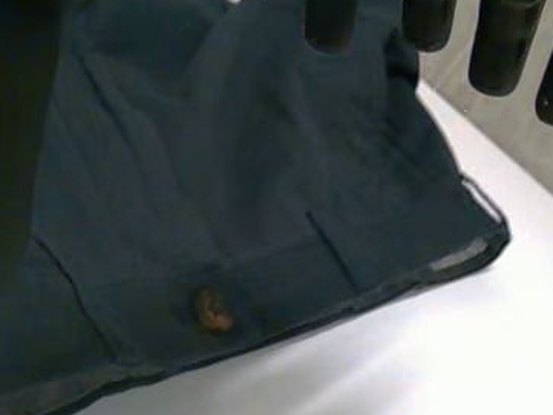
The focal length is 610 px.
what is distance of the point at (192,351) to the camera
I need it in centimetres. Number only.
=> 23.0
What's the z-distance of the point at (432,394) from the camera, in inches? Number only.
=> 11.4
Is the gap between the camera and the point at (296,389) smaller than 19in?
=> Yes
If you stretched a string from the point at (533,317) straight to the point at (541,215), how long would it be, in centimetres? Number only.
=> 22.2
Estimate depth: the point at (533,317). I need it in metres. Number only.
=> 0.412
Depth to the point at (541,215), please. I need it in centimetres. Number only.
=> 60.3
